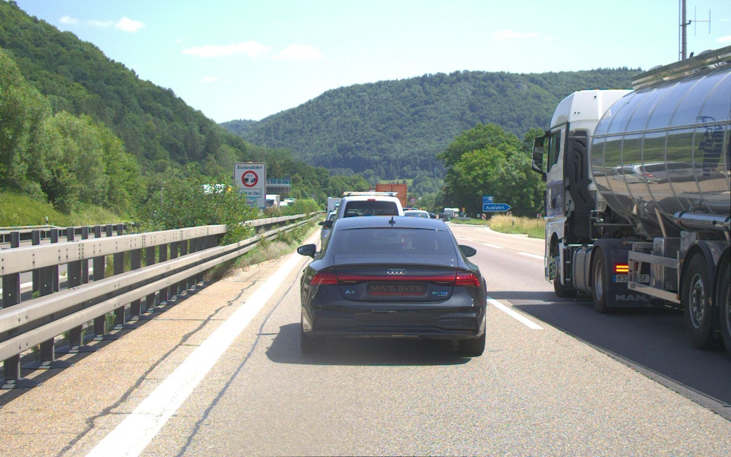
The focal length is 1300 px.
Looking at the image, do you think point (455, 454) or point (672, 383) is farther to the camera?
point (672, 383)

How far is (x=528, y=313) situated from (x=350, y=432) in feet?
34.2

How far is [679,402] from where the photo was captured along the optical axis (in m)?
10.3

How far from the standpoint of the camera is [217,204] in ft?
92.3

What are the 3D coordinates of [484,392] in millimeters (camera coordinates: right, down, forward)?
(1003, 1384, 10782)

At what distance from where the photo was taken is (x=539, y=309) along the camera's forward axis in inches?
780

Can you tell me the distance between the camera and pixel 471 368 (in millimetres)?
12291

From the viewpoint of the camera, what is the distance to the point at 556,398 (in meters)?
10.6

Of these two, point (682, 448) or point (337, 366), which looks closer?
point (682, 448)

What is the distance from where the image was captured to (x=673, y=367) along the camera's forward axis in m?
12.6

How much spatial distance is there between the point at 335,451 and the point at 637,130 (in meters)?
11.3

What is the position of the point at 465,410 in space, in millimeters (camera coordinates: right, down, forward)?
(767, 1388, 9757)

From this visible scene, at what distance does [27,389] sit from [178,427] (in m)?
2.14

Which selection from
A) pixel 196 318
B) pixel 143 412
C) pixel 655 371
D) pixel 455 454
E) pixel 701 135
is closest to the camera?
pixel 455 454

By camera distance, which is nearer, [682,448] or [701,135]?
[682,448]

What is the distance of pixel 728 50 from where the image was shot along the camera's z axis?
55.2 ft

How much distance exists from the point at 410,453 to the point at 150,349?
6082 millimetres

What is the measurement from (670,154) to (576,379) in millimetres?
5632

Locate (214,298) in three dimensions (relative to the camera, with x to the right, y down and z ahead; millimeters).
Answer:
(-2445, 1206, 21421)

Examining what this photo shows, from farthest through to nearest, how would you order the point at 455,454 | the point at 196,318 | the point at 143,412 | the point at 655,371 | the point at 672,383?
the point at 196,318 → the point at 655,371 → the point at 672,383 → the point at 143,412 → the point at 455,454

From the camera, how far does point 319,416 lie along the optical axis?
940 cm

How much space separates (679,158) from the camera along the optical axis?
15.9m

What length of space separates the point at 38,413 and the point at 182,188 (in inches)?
778
